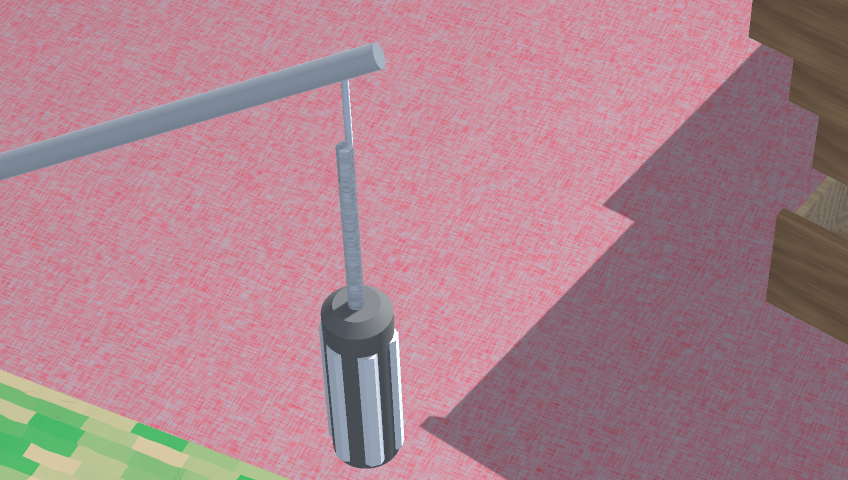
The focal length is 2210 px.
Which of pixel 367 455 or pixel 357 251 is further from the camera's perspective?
pixel 367 455

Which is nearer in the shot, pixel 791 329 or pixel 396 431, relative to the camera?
pixel 396 431

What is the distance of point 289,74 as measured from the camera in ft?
1.604

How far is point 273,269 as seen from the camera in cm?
230.3

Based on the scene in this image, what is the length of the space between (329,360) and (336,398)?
14 millimetres

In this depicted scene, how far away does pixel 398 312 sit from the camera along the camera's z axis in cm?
225.9

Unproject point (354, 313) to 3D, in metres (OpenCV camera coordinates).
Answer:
(-0.017, 0.018, 0.542)

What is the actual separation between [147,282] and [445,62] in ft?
1.477

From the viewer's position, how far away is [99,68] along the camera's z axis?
2.518 meters

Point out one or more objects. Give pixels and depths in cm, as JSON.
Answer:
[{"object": "screwdriver", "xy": [360, 349], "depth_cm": 54.3}]

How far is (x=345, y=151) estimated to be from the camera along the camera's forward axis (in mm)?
502

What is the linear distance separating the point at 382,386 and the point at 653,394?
1643 millimetres

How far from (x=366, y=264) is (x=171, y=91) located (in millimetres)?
349

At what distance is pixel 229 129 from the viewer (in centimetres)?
244.5

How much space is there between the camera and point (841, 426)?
2145 millimetres

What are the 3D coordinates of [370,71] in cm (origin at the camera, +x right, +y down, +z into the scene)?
(-1.2, -3.7, 48.4)

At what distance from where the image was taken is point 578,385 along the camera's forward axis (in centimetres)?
218.8

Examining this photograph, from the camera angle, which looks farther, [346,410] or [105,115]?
[105,115]
